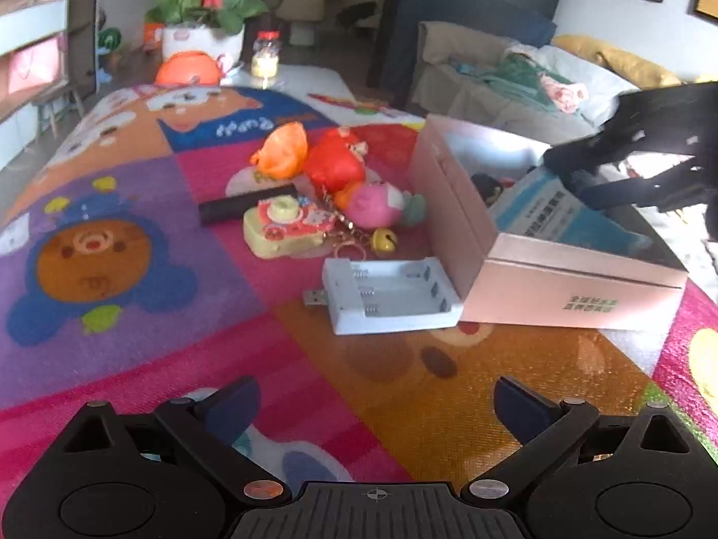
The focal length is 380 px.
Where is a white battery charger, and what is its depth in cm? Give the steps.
Position in the image: (390, 296)
Endpoints: (324, 297), (456, 293)
Span in the image = sqrt((456 - 324)**2 + (297 - 293)**2) = 132 px
Actual span ~ 7.8 cm
Depth = focal length * actual span / span in the image = 380 * 7.8 / 132 = 22.5 cm
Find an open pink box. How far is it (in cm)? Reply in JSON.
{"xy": [476, 235], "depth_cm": 21.2}
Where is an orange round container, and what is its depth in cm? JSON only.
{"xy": [190, 69], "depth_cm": 64.3}
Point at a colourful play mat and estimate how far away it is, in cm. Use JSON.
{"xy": [118, 266], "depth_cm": 20.0}
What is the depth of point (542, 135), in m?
0.990
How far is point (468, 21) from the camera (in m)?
1.670
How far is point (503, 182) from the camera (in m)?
0.344
